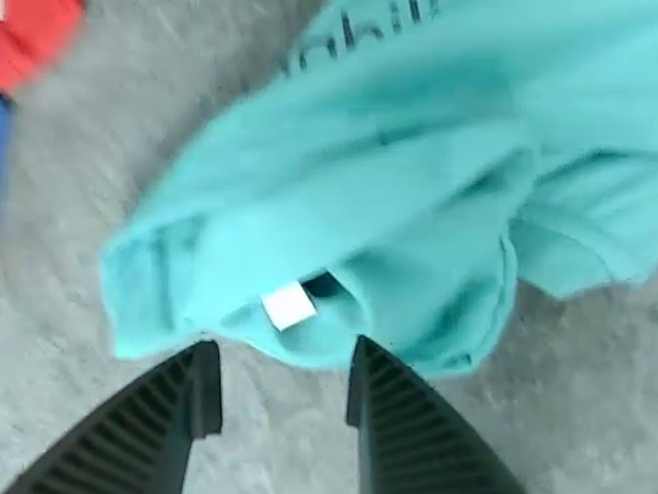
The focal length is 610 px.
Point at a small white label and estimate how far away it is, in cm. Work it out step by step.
Location: (289, 306)
Endpoints: (270, 315), (307, 297)
Apparent size = √((307 − 270)² + (315 − 297)²) = 41 px
Actual size ≈ 1.3 cm
Depth = focal length × actual size / apparent size = 610 × 1.3 / 41 = 19.3 cm
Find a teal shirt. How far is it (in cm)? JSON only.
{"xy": [493, 59], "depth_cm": 18.3}
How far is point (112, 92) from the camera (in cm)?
21.1
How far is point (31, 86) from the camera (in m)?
0.214
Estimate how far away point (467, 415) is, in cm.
24.6
